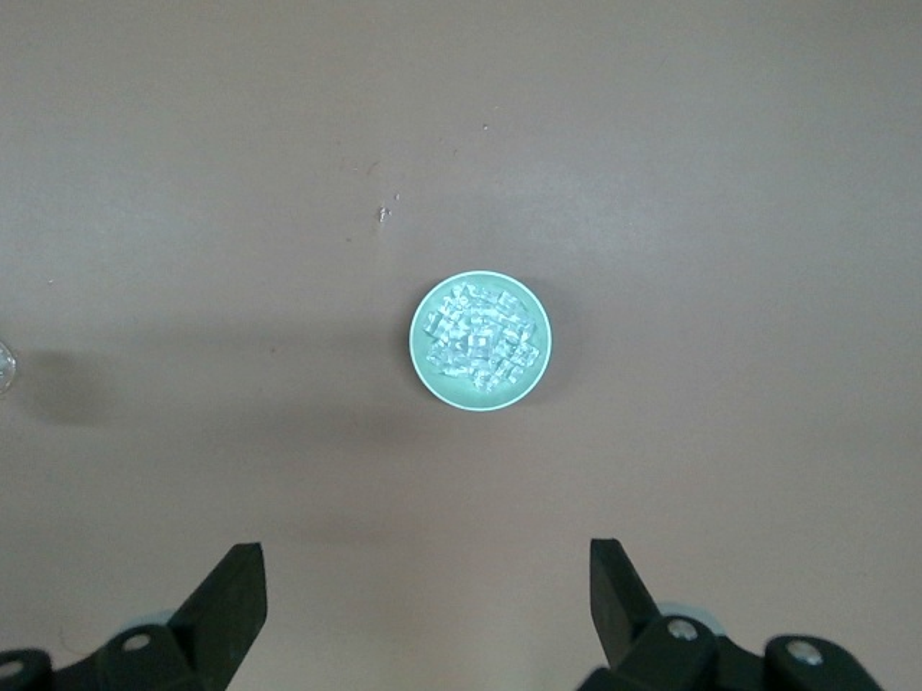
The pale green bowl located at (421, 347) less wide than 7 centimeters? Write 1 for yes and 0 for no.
0
